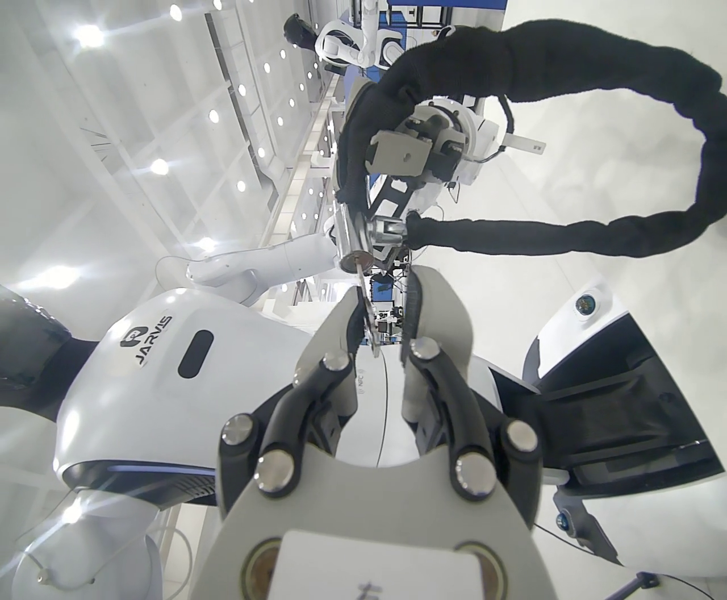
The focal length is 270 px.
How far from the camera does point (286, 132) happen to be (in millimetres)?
6033

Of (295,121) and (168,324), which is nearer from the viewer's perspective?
(168,324)

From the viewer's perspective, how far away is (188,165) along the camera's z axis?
3.774 meters

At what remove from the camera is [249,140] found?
5.058 m

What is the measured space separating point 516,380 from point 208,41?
18.886 ft

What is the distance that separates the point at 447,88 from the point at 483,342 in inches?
75.02

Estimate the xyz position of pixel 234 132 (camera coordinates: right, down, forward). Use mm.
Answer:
(-2270, -2704, 4617)

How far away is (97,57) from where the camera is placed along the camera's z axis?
96.99 inches

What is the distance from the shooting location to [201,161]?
3.991 meters

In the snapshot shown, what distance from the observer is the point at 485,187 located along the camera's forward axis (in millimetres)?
2018

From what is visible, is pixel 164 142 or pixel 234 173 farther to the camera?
pixel 234 173

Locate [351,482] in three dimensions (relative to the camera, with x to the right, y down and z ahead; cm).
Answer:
(-0.3, 4.2, 5.7)

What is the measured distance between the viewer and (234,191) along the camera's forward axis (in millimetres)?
4754

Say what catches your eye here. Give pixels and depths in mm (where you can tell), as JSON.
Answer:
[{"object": "key", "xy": [367, 319], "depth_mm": 111}, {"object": "keyhole", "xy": [355, 262]}, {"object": "lock", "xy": [350, 235], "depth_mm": 139}, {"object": "thick cable", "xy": [704, 148]}]

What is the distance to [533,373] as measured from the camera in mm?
783

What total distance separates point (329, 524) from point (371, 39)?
9.300 feet

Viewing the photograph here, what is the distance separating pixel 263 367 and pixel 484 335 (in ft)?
5.597

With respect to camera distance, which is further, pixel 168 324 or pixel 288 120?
pixel 288 120
